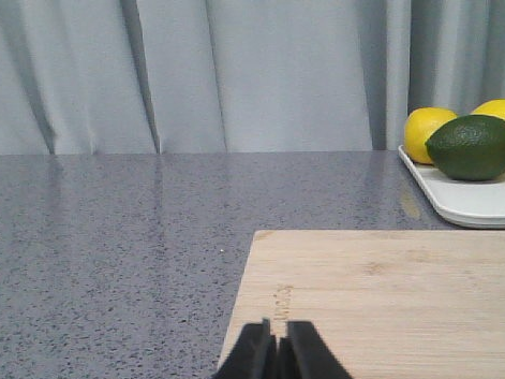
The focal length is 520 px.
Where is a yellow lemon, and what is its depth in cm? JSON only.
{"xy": [422, 120], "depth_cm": 57.6}
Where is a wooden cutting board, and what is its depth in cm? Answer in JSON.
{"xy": [480, 335], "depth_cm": 25.4}
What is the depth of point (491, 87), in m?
0.694
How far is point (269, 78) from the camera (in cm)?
65.4
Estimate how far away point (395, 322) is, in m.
0.267
